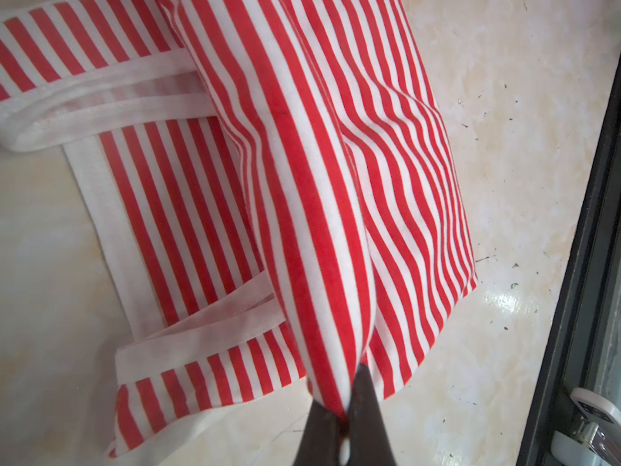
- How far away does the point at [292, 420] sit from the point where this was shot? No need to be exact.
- around 16 centimeters
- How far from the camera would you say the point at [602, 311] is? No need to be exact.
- around 24 centimeters
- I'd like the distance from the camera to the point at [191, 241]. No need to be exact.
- around 15 centimeters
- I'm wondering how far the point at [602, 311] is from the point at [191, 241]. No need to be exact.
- around 34 centimeters
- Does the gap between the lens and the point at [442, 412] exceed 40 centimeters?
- no
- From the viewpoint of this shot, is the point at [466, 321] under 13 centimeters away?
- no
